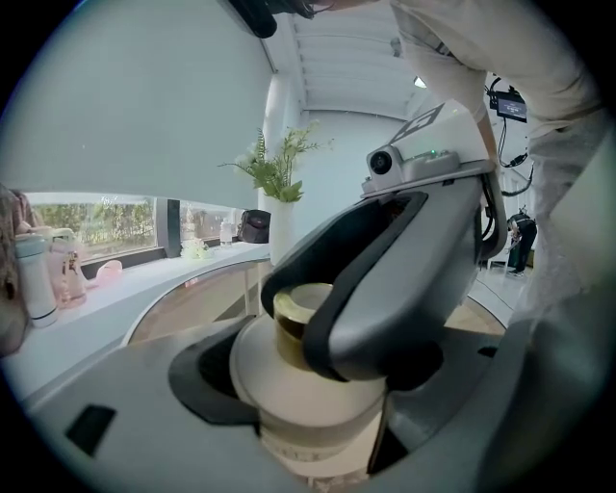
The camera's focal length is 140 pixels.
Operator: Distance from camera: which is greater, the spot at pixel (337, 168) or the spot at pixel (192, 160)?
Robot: spot at pixel (337, 168)
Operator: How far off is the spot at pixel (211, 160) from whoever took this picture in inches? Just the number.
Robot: 28.3
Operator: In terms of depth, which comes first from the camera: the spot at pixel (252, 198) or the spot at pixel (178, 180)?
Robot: spot at pixel (178, 180)
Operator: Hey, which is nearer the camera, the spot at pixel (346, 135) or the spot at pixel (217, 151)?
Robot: spot at pixel (217, 151)
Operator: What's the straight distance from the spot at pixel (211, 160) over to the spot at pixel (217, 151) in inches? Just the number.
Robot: 3.3
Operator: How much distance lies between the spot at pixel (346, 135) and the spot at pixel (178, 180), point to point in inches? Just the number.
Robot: 102.0
